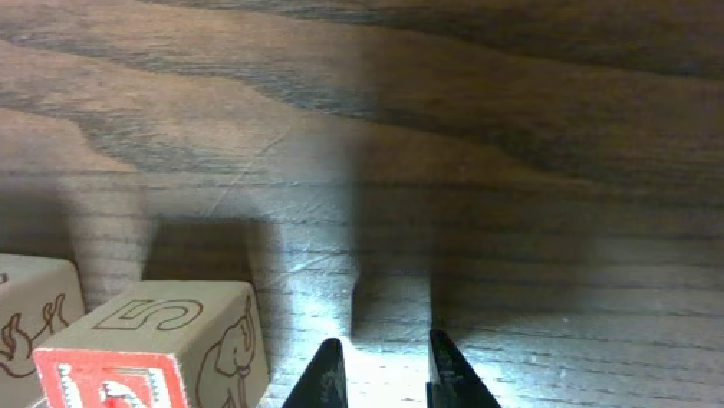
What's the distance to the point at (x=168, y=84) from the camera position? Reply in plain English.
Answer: The point at (x=168, y=84) lies at roughly 9.9cm from the camera.
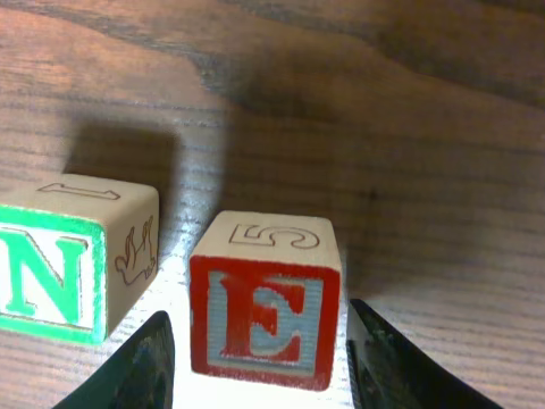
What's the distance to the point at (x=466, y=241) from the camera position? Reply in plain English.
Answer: The point at (x=466, y=241) lies at roughly 9.9cm from the camera.
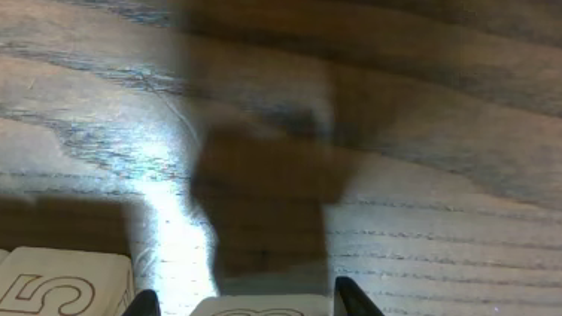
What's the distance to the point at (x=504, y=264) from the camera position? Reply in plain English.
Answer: The point at (x=504, y=264) lies at roughly 12.0cm from the camera.
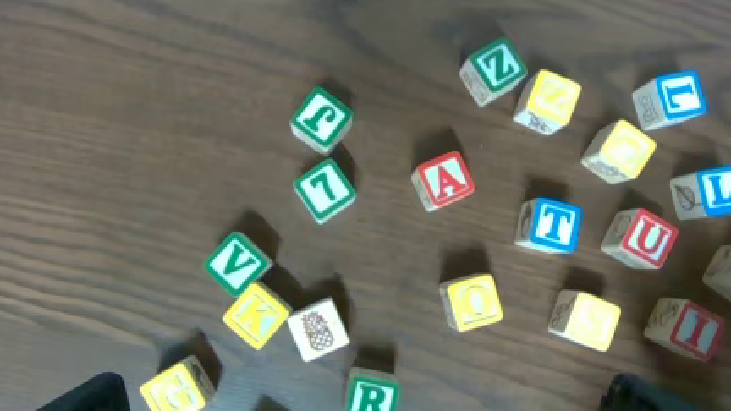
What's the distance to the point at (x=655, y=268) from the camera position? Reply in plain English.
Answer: The point at (x=655, y=268) lies at roughly 35.8cm from the camera.
